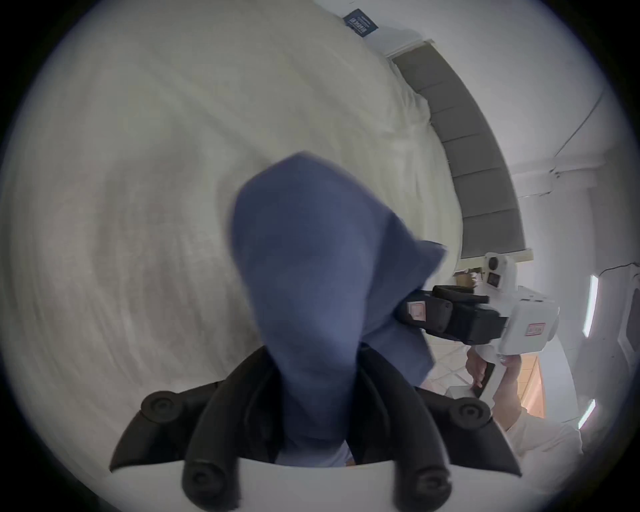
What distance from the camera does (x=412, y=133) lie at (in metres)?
0.37

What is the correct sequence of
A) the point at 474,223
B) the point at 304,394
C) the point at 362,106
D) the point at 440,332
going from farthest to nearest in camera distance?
the point at 474,223, the point at 362,106, the point at 440,332, the point at 304,394

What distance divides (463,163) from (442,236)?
43.3cm

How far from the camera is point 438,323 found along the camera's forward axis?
0.14 metres

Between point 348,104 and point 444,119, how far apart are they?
681 millimetres

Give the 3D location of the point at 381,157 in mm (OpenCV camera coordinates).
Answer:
(83, -134, 225)

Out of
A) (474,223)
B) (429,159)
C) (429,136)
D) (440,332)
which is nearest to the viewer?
(440,332)

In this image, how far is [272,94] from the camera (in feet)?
0.38

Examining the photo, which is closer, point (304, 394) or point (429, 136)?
point (304, 394)

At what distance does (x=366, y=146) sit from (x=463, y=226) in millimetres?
622

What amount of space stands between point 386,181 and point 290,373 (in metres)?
0.23

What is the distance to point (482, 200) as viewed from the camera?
50.7 cm

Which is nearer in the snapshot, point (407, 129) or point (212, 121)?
point (212, 121)

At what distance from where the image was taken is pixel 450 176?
0.54m

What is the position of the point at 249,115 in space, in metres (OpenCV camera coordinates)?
(-0.050, -0.100, 0.103)

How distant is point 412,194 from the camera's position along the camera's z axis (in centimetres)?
28.0

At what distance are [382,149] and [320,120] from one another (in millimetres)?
120

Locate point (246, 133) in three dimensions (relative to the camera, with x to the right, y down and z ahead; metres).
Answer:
(-0.049, -0.083, 0.103)

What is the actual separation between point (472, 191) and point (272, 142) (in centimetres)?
74.7

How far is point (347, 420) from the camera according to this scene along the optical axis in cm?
7.0

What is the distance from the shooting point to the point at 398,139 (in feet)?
0.92

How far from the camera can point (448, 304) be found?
0.458 feet

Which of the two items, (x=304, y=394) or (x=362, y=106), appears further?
(x=362, y=106)
